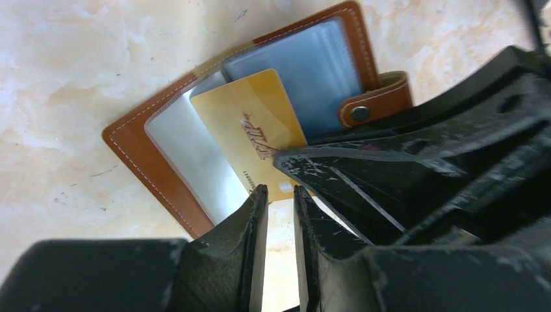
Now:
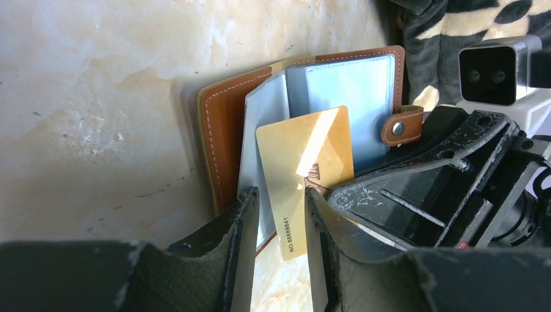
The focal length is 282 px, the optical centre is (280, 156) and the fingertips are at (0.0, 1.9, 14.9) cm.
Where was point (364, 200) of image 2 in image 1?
[312, 171]
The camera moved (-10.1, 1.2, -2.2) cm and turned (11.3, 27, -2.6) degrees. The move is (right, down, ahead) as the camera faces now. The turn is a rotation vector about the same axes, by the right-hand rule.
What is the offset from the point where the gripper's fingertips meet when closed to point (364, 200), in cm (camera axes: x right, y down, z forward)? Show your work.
In image 1: (312, 171)
Lens distortion: small
With the camera's turn undone = (312, 171) rotated by (-11.3, -27, 2.6) degrees = (171, 230)
Parallax in x = 171 - 364 = -193 px
Pixels from centre = 171 - 280 = -109 px
Depth = (focal length × move right - pixels from centre × move ahead) / parallax = (282 × (-10.1) - (-109) × (-2.2)) / (-193) = (-2848.2 - 239.8) / (-193) = -3088 / (-193) = 16.0 cm
Right of the camera = (x - centre x) × depth / focal length = (364 - 280) × 16.0 / 282 = 4.8 cm
Down from the camera = (y - centre y) × depth / focal length = (200 - 156) × 16.0 / 282 = 2.5 cm
From the fingertips = (right, down, depth) - fingertips = (4.8, 2.5, 16.0) - (0.0, 1.9, 14.9) = (4.8, 0.6, 1.1) cm
Would closing now pinch that exact spot? maybe
